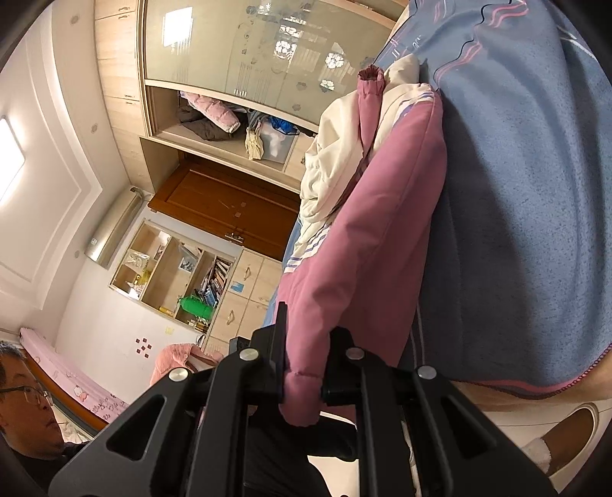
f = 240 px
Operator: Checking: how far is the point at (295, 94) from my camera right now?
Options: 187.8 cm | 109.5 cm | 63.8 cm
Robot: 109.5 cm
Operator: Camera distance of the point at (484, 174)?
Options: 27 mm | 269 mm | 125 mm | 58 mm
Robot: 125 mm
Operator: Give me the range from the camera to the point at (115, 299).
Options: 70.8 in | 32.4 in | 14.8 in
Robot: 70.8 in
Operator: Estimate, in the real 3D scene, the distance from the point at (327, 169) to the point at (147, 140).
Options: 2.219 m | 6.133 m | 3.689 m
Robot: 2.219 m
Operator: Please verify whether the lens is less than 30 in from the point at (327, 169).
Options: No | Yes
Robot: Yes
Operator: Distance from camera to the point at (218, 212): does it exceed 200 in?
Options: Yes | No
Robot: No
